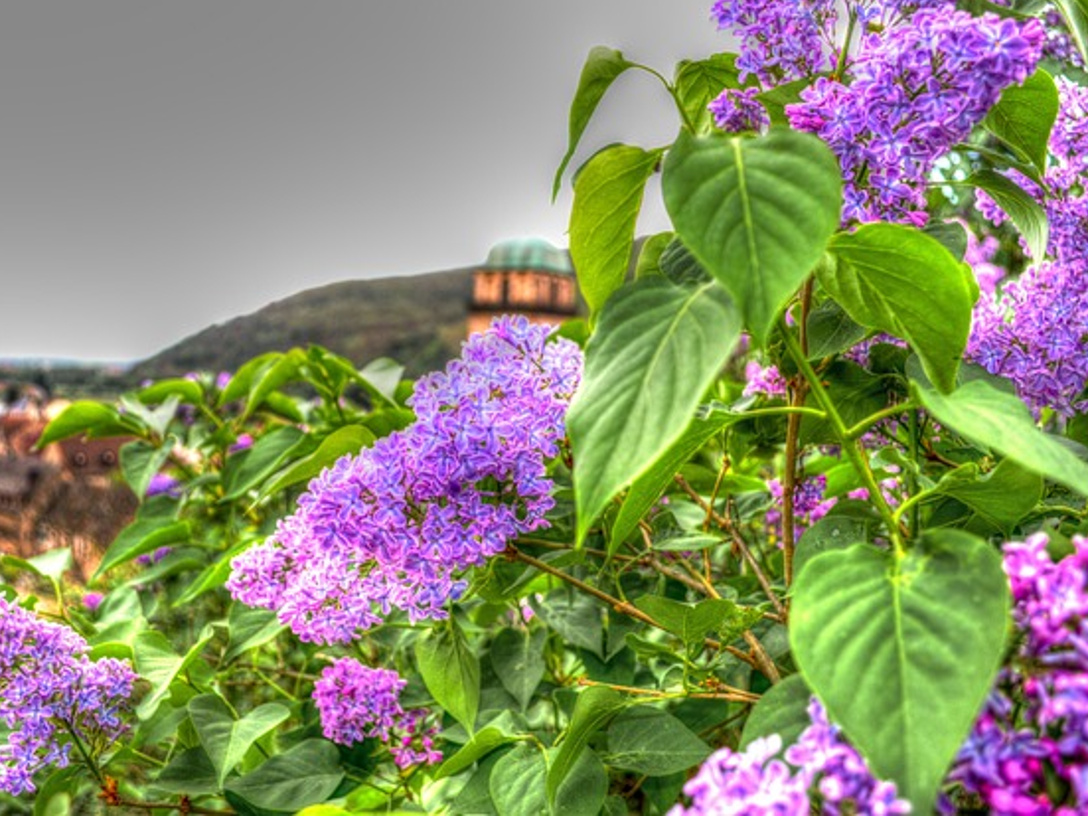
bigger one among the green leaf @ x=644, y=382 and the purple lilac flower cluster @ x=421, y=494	purple lilac flower cluster
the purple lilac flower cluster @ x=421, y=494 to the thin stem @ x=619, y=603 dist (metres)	0.107
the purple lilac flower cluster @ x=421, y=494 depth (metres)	0.578
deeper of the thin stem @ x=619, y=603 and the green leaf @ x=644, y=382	thin stem
